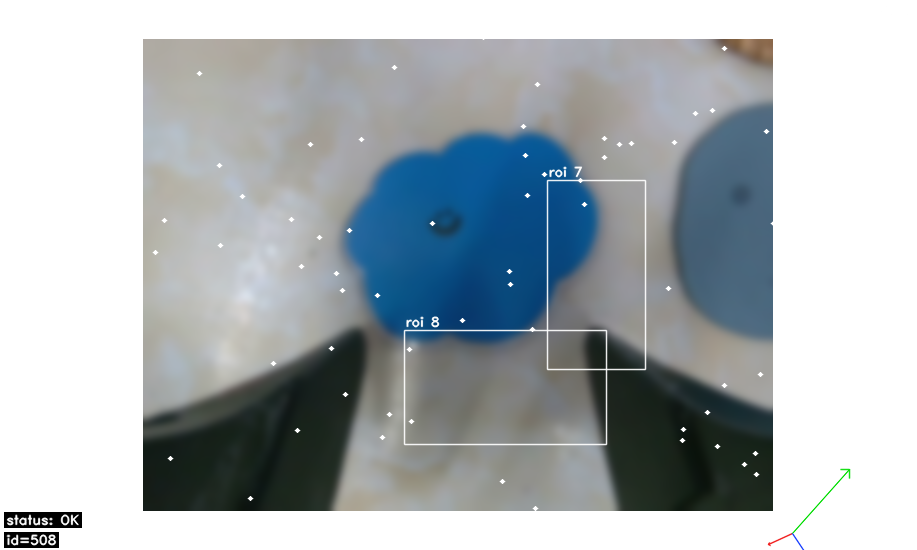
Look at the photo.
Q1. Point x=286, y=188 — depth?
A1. 15.1 cm.

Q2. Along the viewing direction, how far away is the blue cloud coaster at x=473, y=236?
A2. 14.8 cm.

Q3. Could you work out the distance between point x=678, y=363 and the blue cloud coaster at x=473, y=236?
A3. 8.8 cm.

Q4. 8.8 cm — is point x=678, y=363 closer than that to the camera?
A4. No.

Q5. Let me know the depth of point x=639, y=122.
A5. 14.2 cm.

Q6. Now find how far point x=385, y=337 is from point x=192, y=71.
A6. 11.1 cm.

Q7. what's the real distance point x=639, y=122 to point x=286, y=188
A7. 12.4 cm.

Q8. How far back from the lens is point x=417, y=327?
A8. 15.2 cm.

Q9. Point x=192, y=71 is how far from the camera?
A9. 14.9 cm.

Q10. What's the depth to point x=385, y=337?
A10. 15.4 cm.

